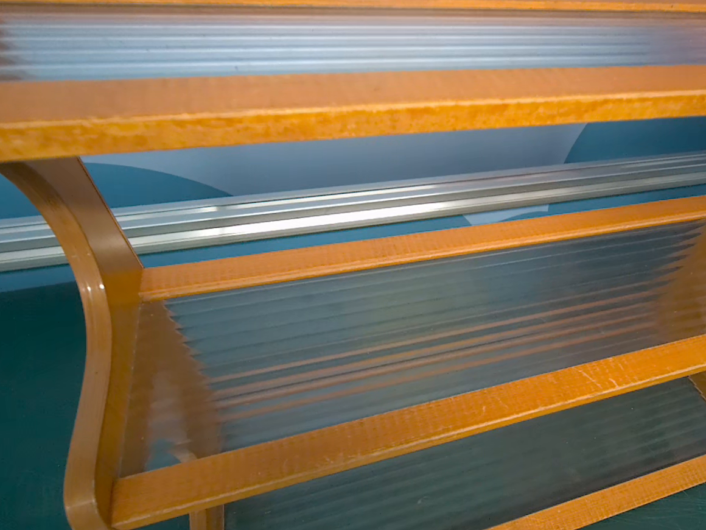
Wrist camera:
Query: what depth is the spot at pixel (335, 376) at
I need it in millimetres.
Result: It's 224mm away.
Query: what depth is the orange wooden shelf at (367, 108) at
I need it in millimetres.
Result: It's 125mm away.
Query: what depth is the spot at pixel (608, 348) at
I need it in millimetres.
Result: It's 221mm away.
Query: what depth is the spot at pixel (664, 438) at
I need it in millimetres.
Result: It's 308mm away.
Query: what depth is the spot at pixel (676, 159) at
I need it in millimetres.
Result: It's 456mm away.
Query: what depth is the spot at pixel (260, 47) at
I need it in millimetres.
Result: It's 160mm away.
